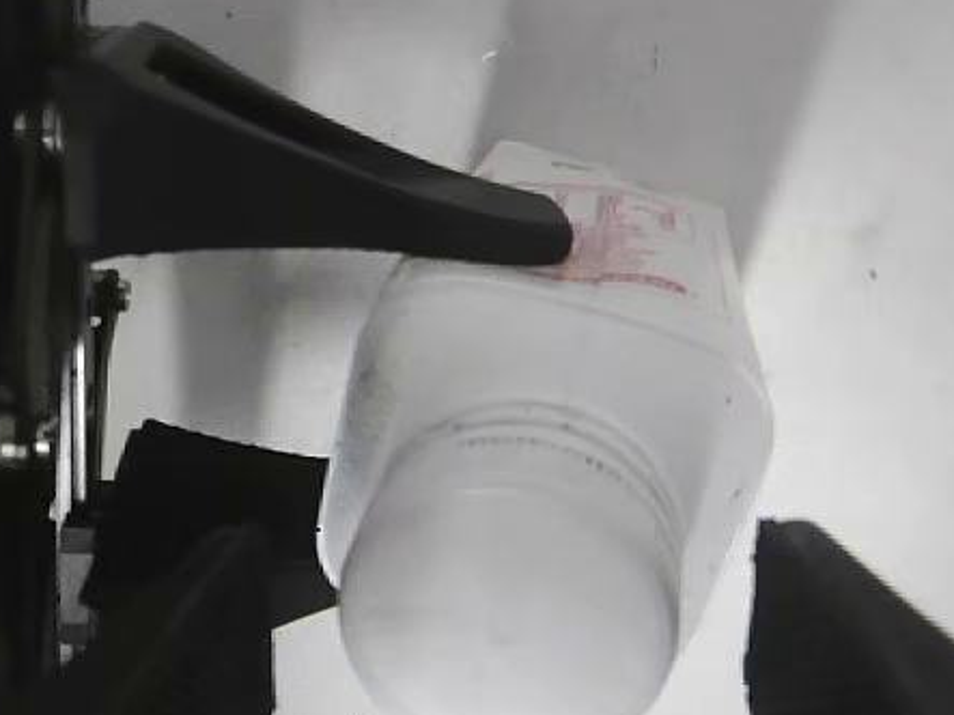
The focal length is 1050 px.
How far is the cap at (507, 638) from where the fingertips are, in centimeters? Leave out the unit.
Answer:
0.4
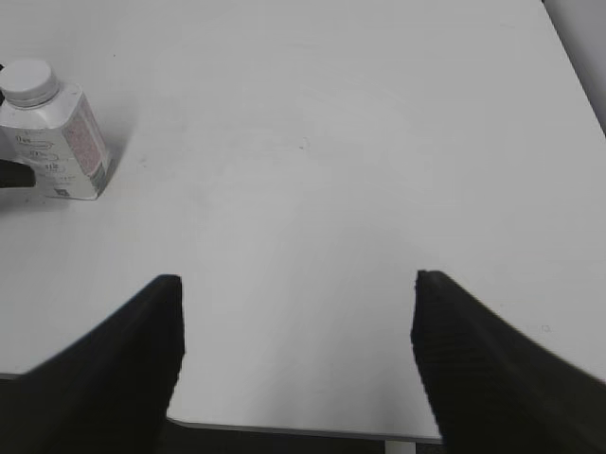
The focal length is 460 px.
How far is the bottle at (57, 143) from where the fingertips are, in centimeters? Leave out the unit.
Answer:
33.1
